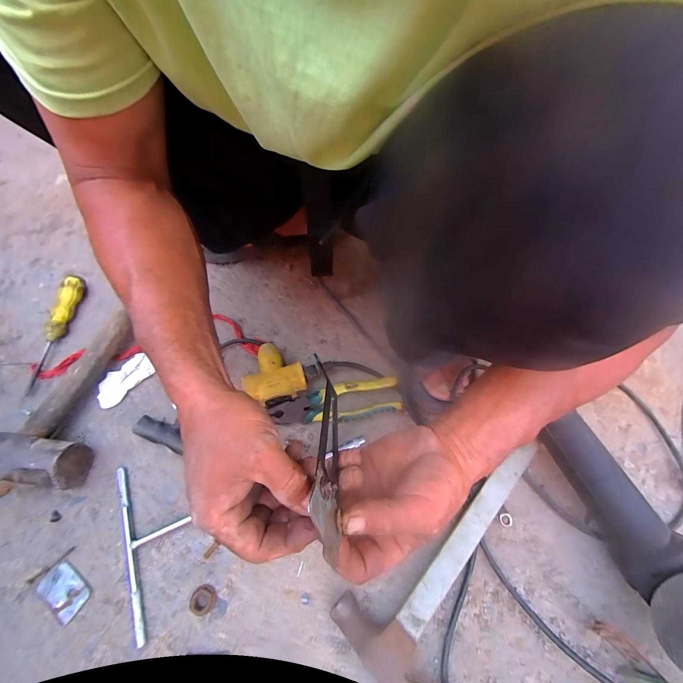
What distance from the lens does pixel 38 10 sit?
17.5cm

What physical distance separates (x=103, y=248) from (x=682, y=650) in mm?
609

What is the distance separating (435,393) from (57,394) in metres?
0.501

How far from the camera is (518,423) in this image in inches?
10.66

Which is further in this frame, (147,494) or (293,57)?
(147,494)

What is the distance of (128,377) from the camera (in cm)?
45.6

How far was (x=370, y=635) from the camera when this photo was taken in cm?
30.6

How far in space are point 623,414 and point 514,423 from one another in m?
0.329

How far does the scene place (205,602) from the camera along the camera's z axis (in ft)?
1.082

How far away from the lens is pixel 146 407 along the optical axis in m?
0.441

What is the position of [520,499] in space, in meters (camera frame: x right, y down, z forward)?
(0.225, 0.200, 0.400)

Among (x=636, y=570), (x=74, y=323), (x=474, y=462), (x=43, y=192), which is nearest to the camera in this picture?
(x=474, y=462)

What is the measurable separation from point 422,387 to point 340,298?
205 millimetres

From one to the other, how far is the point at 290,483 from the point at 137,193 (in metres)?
0.277

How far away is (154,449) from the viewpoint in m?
0.411

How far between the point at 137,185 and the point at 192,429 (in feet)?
0.727

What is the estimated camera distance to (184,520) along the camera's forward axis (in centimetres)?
36.8

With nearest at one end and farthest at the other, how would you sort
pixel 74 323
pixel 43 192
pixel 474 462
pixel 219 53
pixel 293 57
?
pixel 293 57
pixel 219 53
pixel 474 462
pixel 74 323
pixel 43 192

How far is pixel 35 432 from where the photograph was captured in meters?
0.382

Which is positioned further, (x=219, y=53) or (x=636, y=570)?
(x=636, y=570)

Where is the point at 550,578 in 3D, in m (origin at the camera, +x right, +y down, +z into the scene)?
(0.237, 0.270, 0.360)

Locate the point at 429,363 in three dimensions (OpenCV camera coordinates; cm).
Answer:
(12.8, 3.2, 46.2)

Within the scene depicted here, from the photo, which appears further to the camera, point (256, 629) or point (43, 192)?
point (43, 192)
